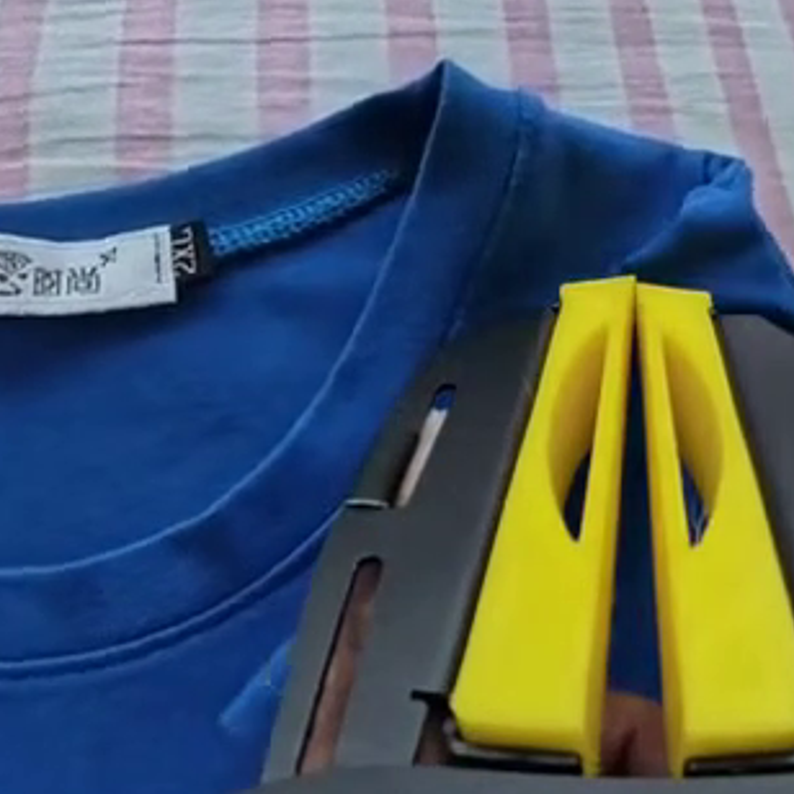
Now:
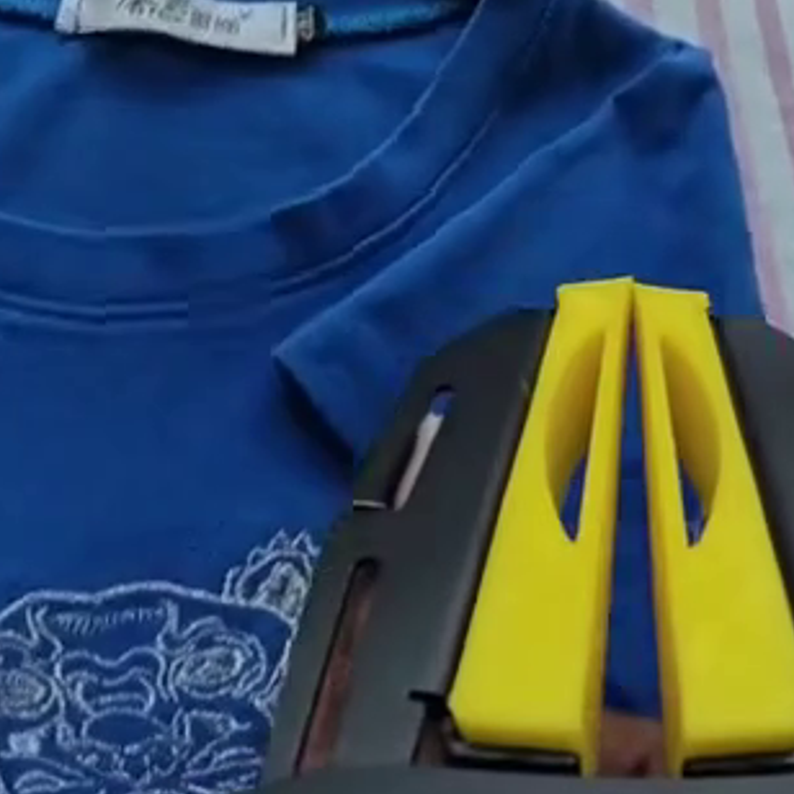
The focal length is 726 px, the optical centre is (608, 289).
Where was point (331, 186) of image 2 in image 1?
[246, 481]
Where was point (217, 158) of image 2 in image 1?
[101, 462]
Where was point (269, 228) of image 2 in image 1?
[174, 550]
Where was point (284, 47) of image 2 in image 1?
[161, 293]
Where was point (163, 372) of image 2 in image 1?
[90, 735]
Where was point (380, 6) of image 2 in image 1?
[286, 200]
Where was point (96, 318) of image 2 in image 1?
[4, 678]
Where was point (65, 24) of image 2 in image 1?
out of view
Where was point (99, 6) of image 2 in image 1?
out of view
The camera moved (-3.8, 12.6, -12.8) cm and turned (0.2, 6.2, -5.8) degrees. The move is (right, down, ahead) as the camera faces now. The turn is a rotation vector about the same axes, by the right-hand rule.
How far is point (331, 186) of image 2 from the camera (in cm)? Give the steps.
Match in image 1: (246, 481)
Lens distortion: too large to triangulate
Depth ≈ 39.0 cm
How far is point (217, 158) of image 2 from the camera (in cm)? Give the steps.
Match in image 1: (101, 462)
Lens distortion: too large to triangulate
Depth ≈ 37.0 cm
